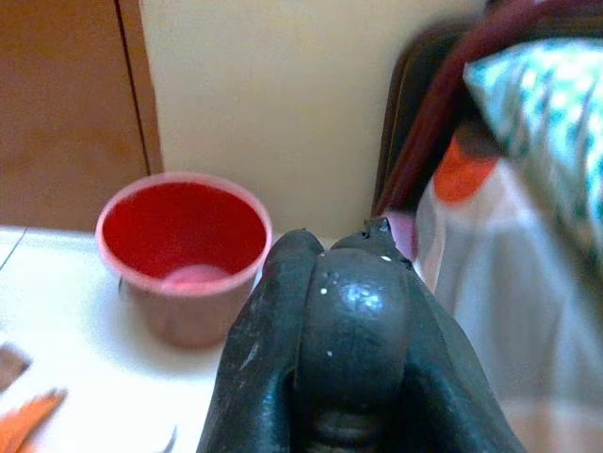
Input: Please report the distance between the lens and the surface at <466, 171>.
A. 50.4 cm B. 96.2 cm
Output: A
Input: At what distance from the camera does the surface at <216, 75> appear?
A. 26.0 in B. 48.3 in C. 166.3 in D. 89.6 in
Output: A
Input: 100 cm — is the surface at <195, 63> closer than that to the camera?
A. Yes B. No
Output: A
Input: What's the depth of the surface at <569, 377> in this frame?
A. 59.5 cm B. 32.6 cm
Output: B
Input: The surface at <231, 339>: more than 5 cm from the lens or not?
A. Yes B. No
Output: A
